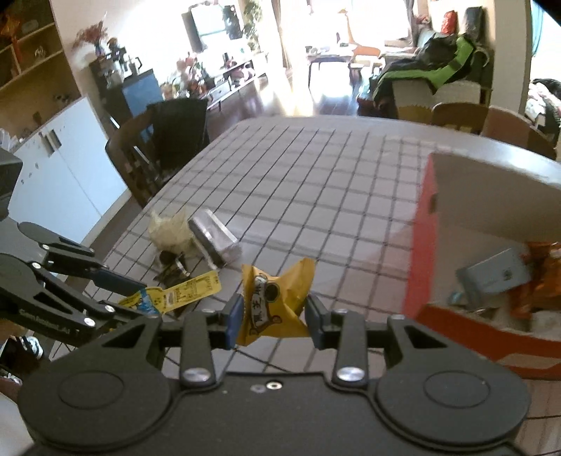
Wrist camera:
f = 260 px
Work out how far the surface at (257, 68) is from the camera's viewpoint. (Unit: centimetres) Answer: 354.3
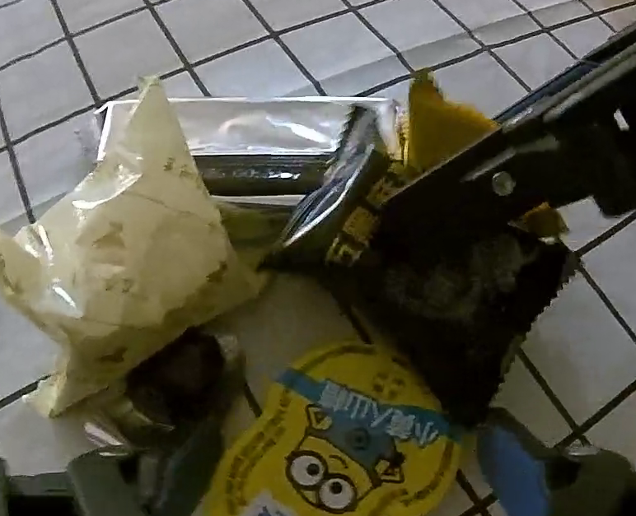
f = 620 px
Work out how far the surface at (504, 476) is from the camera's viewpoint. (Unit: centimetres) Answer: 11.2
